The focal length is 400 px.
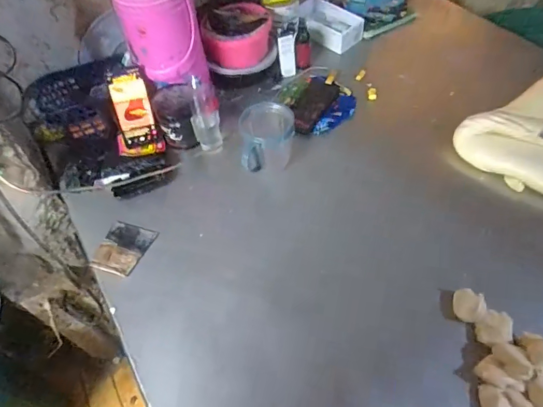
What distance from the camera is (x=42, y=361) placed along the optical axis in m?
1.340

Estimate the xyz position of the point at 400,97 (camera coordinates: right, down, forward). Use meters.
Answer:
(0.323, -0.266, 1.001)

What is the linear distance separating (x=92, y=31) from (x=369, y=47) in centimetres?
70.8

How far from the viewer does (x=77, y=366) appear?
1406 millimetres

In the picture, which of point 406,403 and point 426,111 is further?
point 426,111

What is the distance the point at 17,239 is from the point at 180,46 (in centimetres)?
56.2

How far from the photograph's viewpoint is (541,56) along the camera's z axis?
992mm

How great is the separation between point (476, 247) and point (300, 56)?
0.628 meters

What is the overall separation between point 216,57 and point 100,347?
94.4 centimetres

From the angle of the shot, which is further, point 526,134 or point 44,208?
point 44,208

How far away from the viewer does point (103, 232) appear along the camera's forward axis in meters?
0.813

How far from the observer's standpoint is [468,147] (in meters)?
0.825

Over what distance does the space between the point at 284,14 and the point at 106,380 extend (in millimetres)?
1330

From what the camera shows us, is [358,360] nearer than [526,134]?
Yes

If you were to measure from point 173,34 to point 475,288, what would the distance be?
2.637 feet

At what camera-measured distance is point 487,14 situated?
1.871m

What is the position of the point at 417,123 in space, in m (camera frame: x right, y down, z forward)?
(0.351, -0.192, 0.961)

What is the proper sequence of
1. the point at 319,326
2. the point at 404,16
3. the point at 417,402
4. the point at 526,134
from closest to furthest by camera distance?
the point at 417,402 < the point at 319,326 < the point at 526,134 < the point at 404,16

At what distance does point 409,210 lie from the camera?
0.947 meters

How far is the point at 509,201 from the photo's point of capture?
2.699ft

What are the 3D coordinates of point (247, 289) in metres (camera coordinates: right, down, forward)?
(-0.042, 0.151, 0.707)

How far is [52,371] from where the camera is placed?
135.7cm

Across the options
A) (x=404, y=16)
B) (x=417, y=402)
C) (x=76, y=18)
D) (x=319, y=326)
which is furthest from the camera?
(x=404, y=16)
